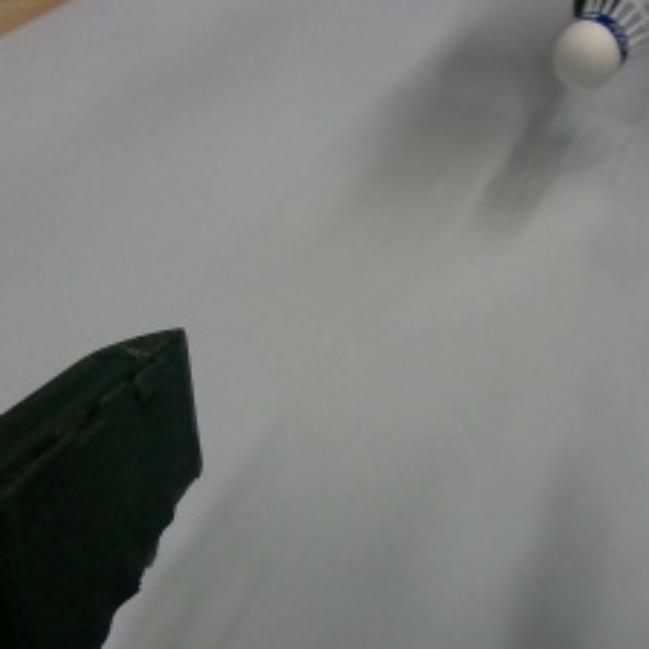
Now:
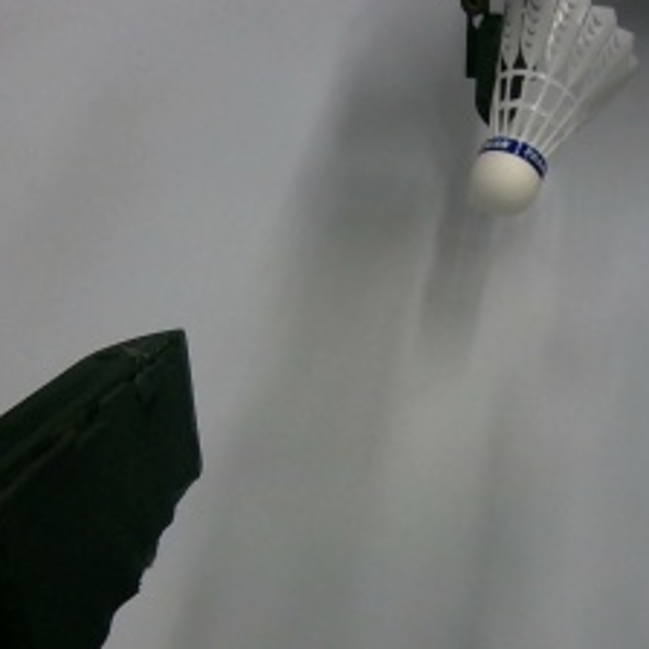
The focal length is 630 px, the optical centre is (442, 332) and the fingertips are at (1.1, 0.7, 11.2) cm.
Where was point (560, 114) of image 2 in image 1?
out of view
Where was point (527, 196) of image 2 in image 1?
[607, 70]
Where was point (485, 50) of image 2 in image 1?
out of view
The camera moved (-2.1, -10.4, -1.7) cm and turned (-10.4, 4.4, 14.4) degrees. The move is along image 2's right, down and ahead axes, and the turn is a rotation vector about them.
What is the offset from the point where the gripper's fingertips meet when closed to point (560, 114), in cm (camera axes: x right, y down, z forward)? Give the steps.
Same point in image 1: out of view, so can't triangulate
Depth: about 23.3 cm
Right of the camera = (x - centre x) * depth / focal length = (560 - 442) * 23.3 / 630 = 4.4 cm
Down from the camera = (y - centre y) * depth / focal length = (114 - 332) * 23.3 / 630 = -8.1 cm
From the fingertips = (right, down, depth) - fingertips = (4.4, -8.1, 23.3) - (1.1, 0.7, 11.2) = (3.3, -8.8, 12.1) cm
Between the fingers? no
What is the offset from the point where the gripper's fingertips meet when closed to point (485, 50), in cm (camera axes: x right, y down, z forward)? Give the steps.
Same point in image 1: out of view, so can't triangulate
Depth: about 23.9 cm
Right of the camera = (x - centre x) * depth / focal length = (485 - 442) * 23.9 / 630 = 1.6 cm
Down from the camera = (y - centre y) * depth / focal length = (50 - 332) * 23.9 / 630 = -10.7 cm
From the fingertips = (right, down, depth) - fingertips = (1.6, -10.7, 23.9) - (1.1, 0.7, 11.2) = (0.5, -11.4, 12.7) cm
Between the fingers? no
